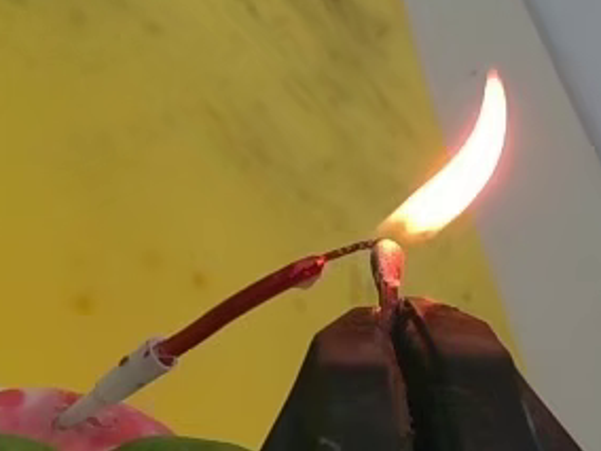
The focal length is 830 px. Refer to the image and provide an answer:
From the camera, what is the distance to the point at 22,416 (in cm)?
13.4

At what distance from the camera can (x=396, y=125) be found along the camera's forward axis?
1.385 feet

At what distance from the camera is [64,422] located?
0.439 feet

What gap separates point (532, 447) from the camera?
0.222 feet

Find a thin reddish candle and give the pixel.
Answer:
(231,312)

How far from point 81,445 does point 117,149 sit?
0.528 ft

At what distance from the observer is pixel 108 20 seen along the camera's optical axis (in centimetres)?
31.0

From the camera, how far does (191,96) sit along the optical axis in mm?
321

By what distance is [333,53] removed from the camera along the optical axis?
0.417 m

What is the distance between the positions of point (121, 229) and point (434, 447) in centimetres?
20.3

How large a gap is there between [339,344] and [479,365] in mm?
14

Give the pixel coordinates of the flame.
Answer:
(453, 174)

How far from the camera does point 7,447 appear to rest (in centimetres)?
12.4

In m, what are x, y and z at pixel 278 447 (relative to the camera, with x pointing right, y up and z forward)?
(-0.002, -0.019, 0.071)

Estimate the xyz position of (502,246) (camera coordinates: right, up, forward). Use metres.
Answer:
(0.116, -0.012, 0.465)
